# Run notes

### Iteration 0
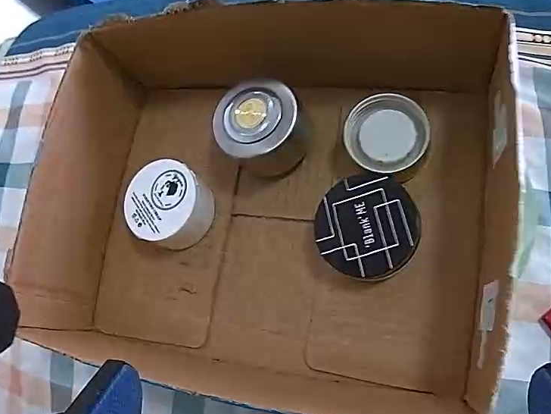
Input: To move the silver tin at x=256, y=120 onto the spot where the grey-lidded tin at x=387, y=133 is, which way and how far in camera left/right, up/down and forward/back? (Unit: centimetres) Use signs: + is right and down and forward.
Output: 9.6, 1.0, 0.4
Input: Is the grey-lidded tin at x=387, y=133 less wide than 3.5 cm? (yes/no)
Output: No.

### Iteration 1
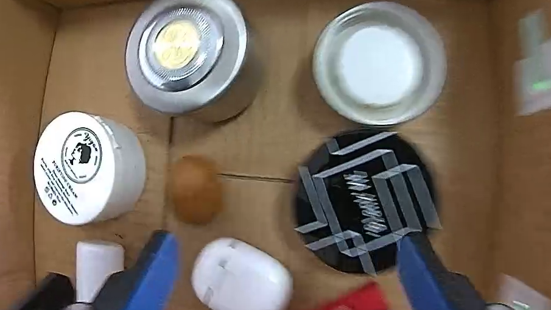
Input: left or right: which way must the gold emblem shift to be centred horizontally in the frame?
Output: right
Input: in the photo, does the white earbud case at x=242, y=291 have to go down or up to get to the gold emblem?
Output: up
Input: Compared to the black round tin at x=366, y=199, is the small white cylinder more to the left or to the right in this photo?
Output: left
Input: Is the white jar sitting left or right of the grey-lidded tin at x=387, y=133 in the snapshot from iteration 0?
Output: left
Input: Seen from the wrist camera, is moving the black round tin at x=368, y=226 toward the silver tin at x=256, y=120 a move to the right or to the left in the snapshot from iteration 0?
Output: left
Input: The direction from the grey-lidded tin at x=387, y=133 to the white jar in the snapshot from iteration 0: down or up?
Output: down
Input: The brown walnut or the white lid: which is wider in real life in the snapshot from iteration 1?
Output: white lid
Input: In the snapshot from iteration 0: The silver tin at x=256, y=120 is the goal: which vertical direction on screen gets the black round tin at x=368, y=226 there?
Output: up
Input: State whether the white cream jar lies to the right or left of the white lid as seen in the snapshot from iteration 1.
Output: left
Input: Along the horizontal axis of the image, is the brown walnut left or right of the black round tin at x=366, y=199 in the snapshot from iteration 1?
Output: left
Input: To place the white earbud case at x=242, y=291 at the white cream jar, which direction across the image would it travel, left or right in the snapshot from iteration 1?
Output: left
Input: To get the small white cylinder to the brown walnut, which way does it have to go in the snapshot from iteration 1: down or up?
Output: up
